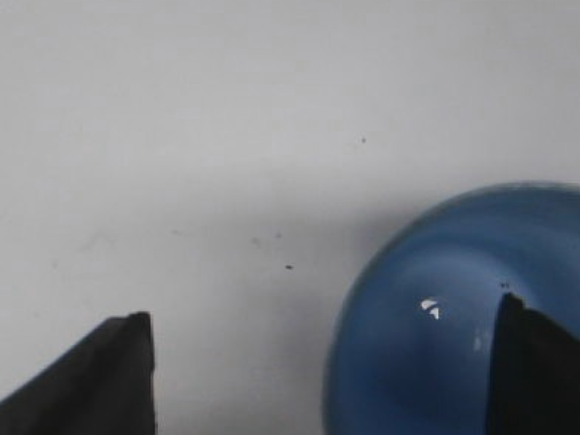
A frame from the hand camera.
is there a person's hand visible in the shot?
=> No, there's no hand in view.
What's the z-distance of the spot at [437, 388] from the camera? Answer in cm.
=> 20.0 cm.
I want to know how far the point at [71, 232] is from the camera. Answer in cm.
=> 20.7 cm.
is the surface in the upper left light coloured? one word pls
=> Yes
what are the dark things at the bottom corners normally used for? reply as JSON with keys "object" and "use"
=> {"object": "gripper fingers", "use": "grasping and holding objects"}
